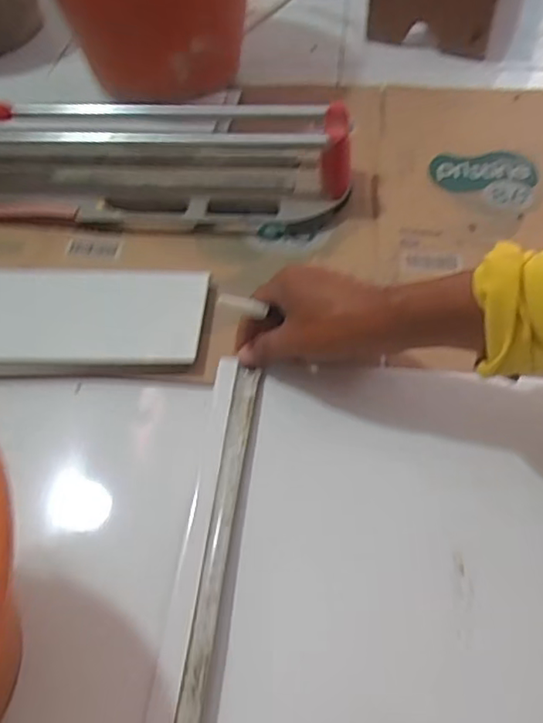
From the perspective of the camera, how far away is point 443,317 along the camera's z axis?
420 mm

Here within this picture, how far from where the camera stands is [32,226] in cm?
64.1

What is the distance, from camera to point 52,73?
0.784 metres

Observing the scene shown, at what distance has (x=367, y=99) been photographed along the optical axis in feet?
2.487

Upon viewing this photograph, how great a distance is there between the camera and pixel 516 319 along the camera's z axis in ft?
1.248

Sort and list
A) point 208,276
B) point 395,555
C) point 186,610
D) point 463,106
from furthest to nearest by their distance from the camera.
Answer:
1. point 463,106
2. point 208,276
3. point 395,555
4. point 186,610

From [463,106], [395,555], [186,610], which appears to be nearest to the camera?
[186,610]

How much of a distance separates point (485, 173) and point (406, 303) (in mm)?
328

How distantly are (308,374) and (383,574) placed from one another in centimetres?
16.3

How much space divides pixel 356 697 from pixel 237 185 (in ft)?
1.554

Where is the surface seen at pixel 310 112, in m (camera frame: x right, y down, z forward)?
(0.041, -0.259, 0.624)

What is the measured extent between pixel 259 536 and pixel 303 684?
0.100 m

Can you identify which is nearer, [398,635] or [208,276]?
[398,635]

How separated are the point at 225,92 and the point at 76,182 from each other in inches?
9.49

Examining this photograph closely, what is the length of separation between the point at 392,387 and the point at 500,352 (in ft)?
0.436

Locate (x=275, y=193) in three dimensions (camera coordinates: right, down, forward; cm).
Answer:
(0.4, -17.8, 64.0)

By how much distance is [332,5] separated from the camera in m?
0.944

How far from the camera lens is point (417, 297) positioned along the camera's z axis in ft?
1.368

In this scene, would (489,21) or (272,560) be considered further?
(489,21)

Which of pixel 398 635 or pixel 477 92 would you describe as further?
pixel 477 92

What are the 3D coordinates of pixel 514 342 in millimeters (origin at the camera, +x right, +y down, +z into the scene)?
(153, -13, 387)

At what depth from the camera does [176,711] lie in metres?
0.385

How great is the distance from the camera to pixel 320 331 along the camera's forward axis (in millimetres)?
449
